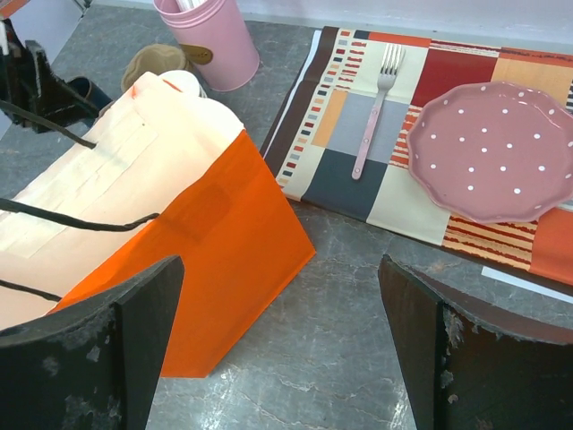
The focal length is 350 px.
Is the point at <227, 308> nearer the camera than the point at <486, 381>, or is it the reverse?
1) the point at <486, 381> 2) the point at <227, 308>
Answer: 1)
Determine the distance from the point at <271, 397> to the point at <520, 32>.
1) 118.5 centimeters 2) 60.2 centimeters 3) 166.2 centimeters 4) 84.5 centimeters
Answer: 2)
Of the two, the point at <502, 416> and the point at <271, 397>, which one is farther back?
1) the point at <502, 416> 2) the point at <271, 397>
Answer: 2)
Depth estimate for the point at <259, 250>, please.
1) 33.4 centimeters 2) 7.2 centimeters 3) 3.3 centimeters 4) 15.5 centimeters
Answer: 1)
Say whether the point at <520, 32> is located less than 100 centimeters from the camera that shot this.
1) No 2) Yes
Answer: 2)
